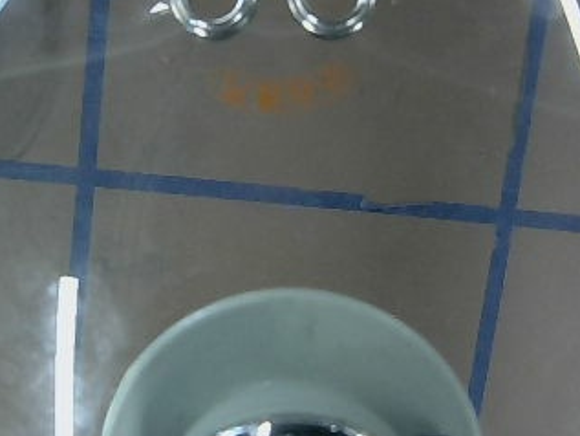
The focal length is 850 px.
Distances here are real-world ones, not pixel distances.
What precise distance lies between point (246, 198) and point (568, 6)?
0.228 m

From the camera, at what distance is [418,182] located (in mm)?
464

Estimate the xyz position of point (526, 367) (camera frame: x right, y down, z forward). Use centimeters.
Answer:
(12.8, 8.1, 47.8)

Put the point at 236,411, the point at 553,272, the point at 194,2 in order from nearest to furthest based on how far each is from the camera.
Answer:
the point at 236,411 < the point at 194,2 < the point at 553,272

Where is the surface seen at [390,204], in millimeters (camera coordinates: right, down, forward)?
(54, -8, 462)

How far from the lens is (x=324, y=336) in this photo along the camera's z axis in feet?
0.500

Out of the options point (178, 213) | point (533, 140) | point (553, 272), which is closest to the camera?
point (178, 213)

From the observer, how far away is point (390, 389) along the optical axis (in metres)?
0.153

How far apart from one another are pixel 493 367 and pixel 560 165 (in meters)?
0.119

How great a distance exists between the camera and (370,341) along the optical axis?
0.155 m

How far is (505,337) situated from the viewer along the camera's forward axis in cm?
49.1

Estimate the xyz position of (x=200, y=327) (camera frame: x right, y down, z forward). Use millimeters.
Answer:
(-16, 20, 153)

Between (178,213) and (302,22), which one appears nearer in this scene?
(302,22)

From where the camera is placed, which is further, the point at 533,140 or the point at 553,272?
the point at 553,272

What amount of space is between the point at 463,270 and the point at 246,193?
143mm

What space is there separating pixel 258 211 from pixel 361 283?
82 millimetres

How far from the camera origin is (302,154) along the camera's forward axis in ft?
1.358

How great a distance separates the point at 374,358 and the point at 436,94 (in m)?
0.292

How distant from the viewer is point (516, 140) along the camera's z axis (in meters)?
0.452

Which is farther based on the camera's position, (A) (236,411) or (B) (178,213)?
(B) (178,213)

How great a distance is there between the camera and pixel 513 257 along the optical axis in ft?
1.610

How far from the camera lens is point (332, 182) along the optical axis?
442mm

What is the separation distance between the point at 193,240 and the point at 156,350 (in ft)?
0.846
